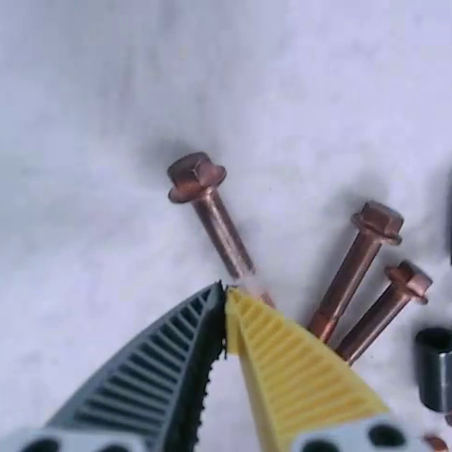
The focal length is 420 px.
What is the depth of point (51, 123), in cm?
14.0
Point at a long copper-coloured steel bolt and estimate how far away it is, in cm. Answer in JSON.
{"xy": [379, 223], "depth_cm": 15.3}
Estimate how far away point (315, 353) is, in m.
0.10
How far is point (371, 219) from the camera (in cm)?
15.4
